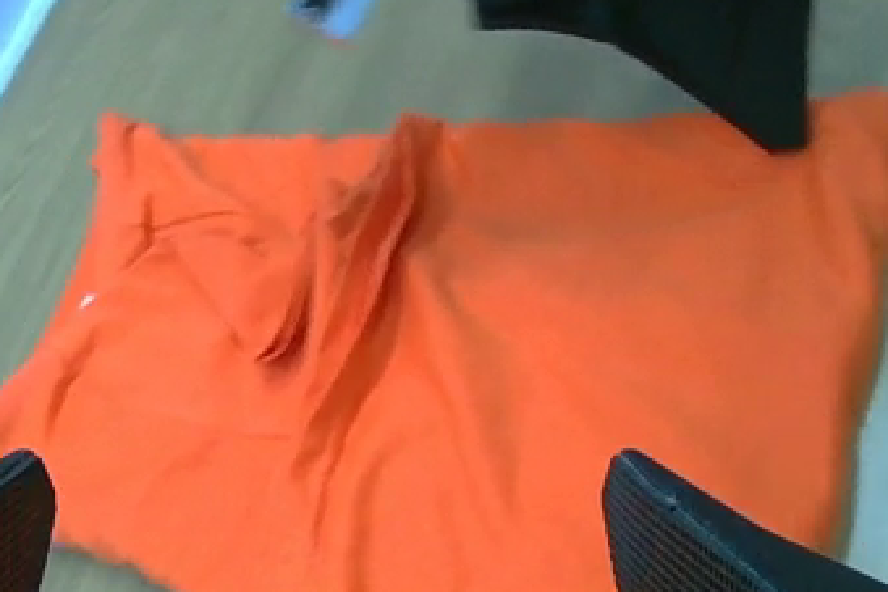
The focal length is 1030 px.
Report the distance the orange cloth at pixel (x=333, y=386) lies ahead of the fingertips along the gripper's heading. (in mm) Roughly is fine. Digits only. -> 160
